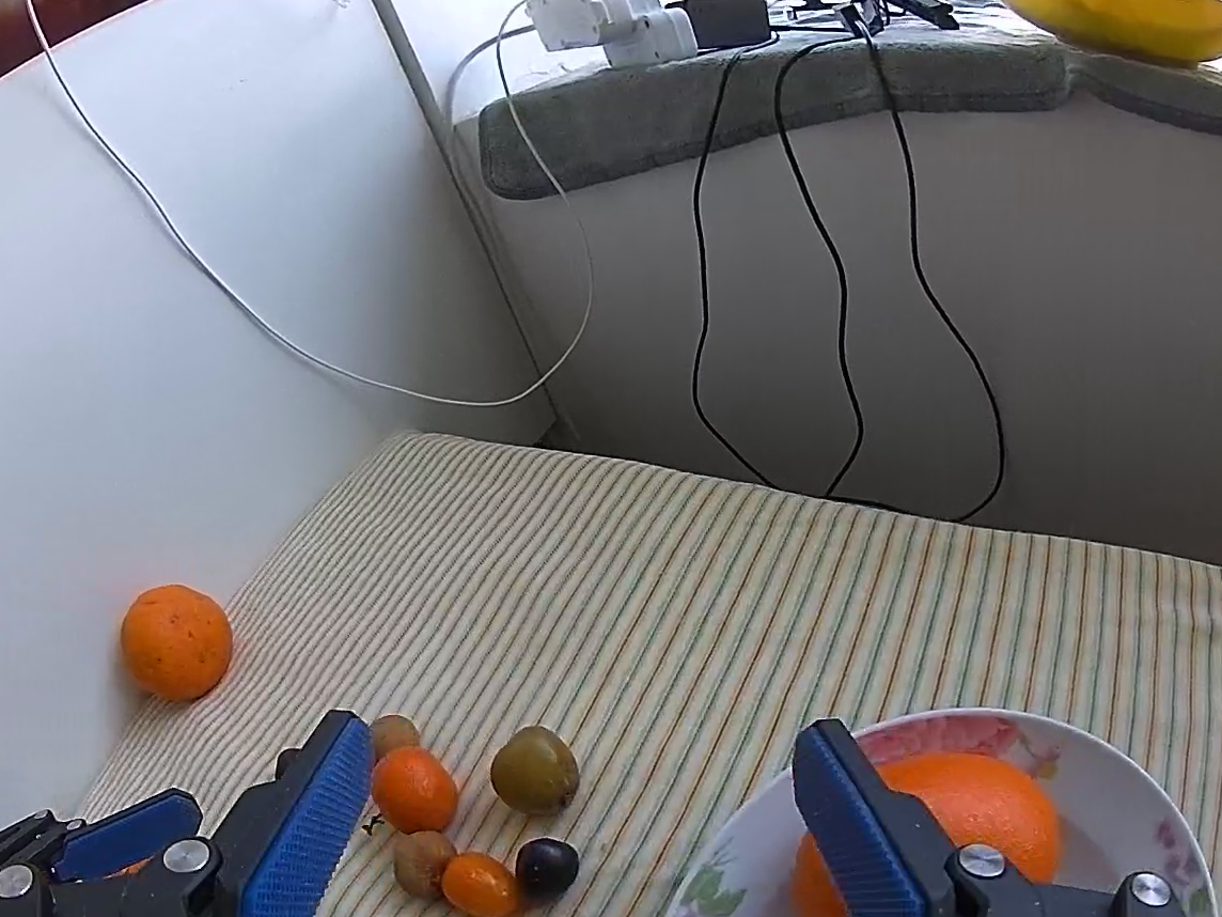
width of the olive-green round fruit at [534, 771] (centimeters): 3.2
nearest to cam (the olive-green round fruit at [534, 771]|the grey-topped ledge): olive-green round fruit
